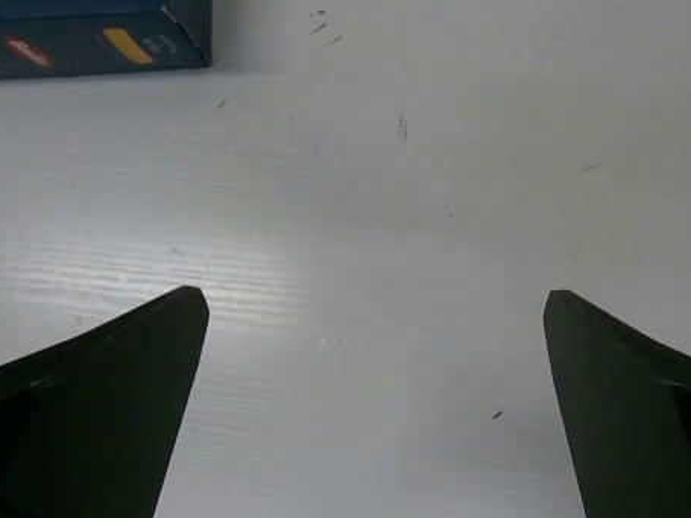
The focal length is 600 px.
real distance pixel [509, 416] to pixel [497, 515] ... 54 millimeters
pixel [29, 87] distance to camera ... 405 millimeters
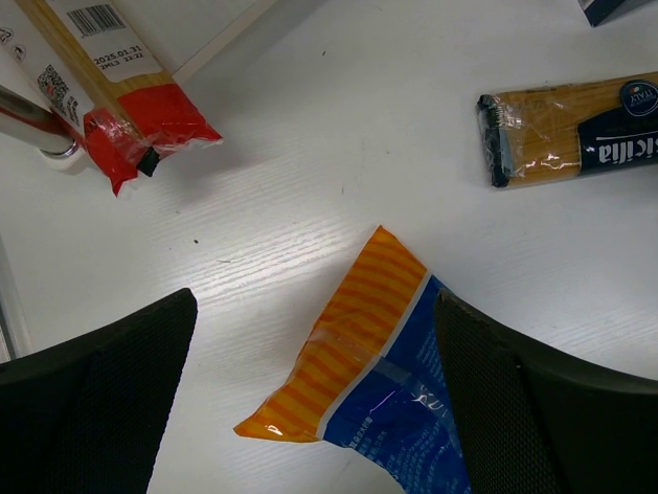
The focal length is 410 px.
real distance pixel [107, 102] to pixel [486, 82] ... 294 millimeters
pixel [347, 26] distance to camera ... 354 millimeters
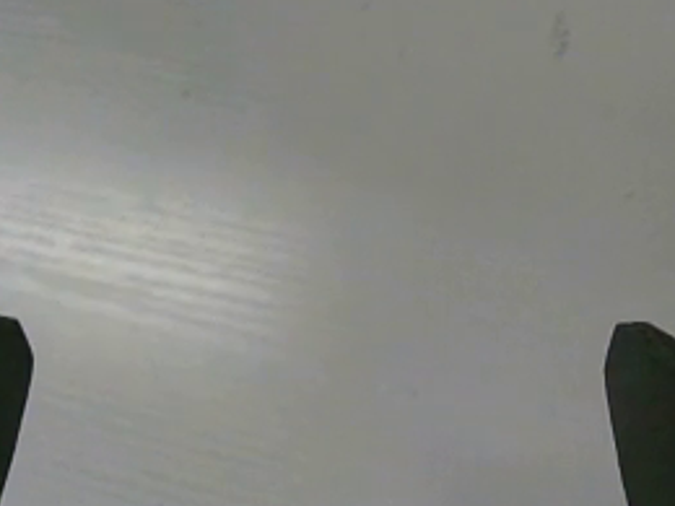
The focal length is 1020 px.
real distance pixel [92, 284] to pixel [105, 164] ... 44 millimeters
pixel [92, 284] distance to camera ... 373 millimeters
